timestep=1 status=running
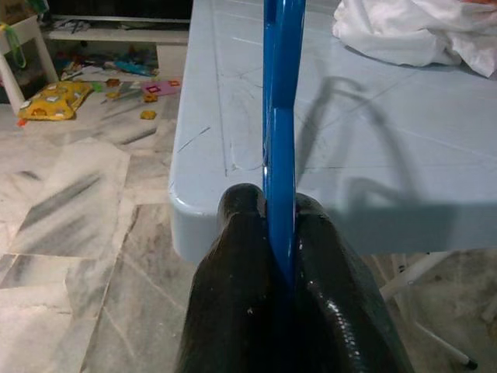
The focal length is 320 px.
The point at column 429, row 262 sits 0.553 m from the camera.
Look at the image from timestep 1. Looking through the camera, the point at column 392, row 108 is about 0.257 m away.
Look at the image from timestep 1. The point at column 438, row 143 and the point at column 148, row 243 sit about 0.989 m from each other.
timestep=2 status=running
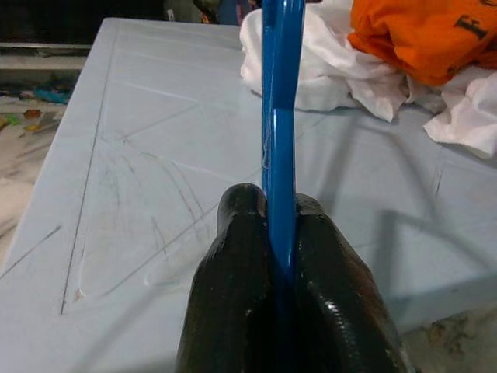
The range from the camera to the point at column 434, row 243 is 0.184 m.
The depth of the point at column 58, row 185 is 0.192 m.
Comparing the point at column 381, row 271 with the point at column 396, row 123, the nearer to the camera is the point at column 381, row 271.
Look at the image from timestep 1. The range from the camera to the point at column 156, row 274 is 0.963 m.
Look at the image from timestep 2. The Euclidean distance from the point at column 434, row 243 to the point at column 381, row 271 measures 0.045 m.
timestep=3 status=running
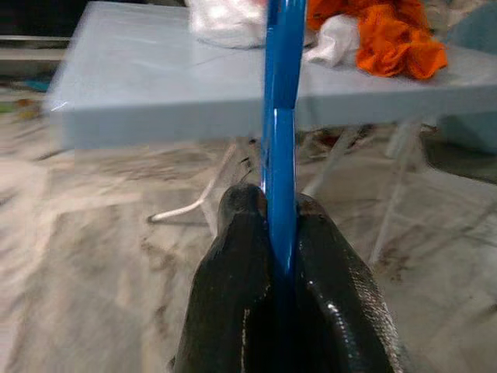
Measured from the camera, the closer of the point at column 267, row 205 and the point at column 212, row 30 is the point at column 267, row 205.
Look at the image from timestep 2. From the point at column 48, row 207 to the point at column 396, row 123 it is 0.307 m.
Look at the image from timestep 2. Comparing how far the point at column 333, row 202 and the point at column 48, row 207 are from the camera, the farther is the point at column 333, row 202.
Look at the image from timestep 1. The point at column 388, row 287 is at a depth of 0.607 m.
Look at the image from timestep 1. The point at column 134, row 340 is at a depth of 0.816 m.
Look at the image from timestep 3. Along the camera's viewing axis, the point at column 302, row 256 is 0.065 m out.
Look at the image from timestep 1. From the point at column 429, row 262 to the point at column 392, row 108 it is 0.408 m.
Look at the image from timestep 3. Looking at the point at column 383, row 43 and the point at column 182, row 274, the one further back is the point at column 182, row 274.
